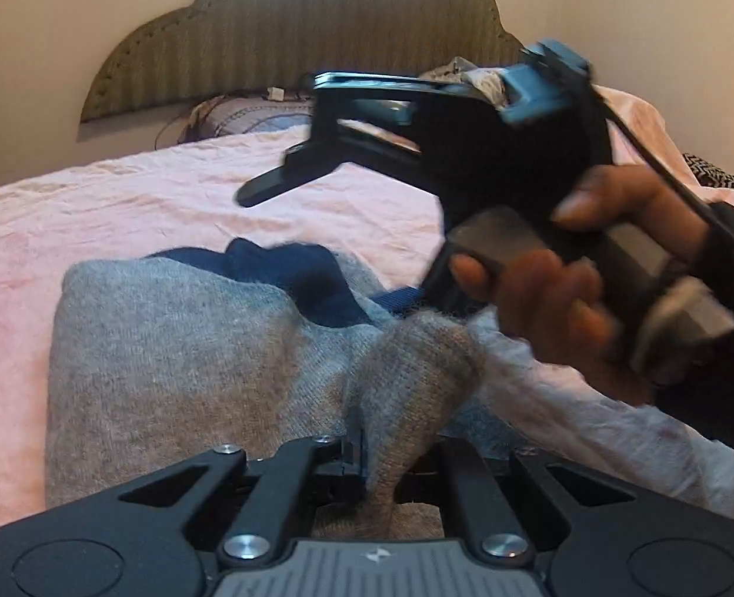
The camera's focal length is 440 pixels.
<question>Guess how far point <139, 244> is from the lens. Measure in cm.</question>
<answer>Depth: 36.6 centimeters.</answer>
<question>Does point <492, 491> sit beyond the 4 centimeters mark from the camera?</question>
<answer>yes</answer>
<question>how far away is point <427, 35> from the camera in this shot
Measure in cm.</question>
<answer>Roughly 158.4 centimeters.</answer>
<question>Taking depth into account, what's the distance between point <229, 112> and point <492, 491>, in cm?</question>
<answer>roughly 122.0 centimeters</answer>
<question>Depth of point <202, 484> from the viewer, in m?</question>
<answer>I'd say 0.076 meters.</answer>
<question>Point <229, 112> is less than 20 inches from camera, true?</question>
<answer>no</answer>
